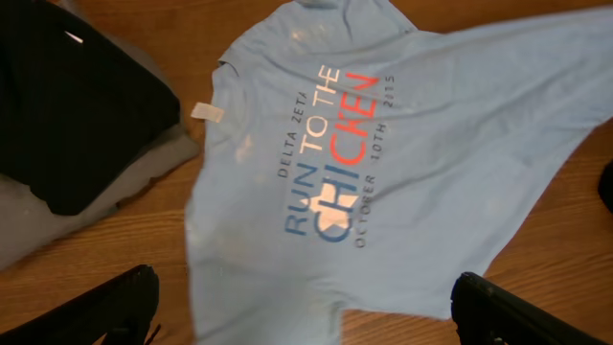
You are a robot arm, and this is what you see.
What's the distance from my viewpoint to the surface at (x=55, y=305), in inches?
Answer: 16.4
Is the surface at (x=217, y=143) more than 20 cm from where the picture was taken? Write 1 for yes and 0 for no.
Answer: 1
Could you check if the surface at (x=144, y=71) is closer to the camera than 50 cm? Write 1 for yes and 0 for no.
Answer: 1
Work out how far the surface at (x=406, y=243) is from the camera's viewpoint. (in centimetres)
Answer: 48.0
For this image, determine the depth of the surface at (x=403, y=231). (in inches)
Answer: 19.0
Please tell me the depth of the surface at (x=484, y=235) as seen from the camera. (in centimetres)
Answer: 49.8
